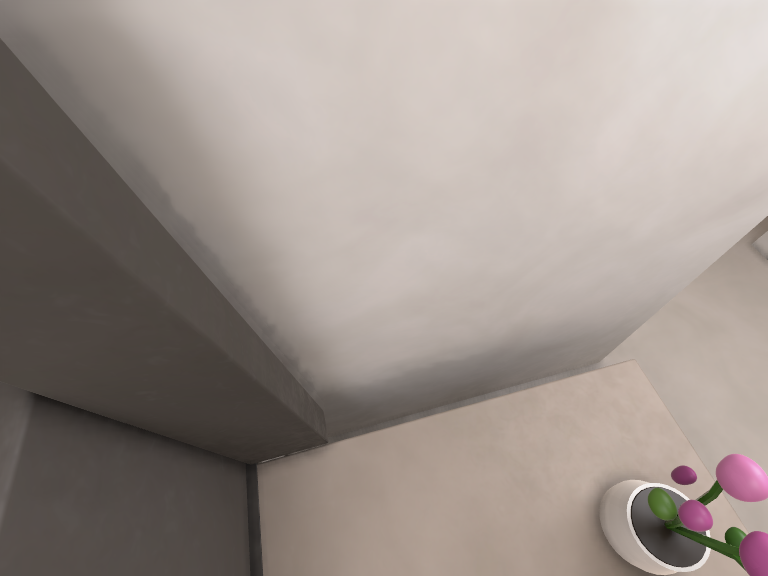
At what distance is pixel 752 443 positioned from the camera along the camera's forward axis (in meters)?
1.663

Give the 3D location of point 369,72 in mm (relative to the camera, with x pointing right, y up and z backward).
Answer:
(-17, 249, -429)

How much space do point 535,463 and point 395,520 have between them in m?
0.420

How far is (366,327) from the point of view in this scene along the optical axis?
0.953m

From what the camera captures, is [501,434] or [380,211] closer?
[380,211]

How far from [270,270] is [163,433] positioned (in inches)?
15.01

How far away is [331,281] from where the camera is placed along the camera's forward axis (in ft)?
2.459

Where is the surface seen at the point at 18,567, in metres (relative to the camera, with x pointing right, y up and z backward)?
(-0.415, -0.318, -0.423)

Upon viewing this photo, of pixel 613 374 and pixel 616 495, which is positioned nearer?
pixel 616 495

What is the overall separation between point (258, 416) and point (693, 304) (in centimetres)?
233.7

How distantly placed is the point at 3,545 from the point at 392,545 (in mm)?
814

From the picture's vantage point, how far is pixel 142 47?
1.172 ft

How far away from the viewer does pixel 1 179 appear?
0.249 meters

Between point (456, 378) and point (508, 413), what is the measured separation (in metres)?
0.405

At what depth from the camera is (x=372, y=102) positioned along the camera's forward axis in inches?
18.09

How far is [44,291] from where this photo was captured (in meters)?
0.341

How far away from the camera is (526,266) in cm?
89.5

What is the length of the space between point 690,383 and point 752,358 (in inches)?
14.33

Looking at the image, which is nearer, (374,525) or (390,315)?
(390,315)

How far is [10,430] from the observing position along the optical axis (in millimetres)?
465

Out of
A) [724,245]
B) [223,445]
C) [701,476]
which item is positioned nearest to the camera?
[223,445]

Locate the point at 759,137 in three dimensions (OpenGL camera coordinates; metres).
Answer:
(0.712, 0.285, -0.705)

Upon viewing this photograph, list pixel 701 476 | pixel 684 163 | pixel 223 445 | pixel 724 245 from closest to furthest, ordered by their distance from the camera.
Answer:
pixel 684 163 < pixel 223 445 < pixel 701 476 < pixel 724 245
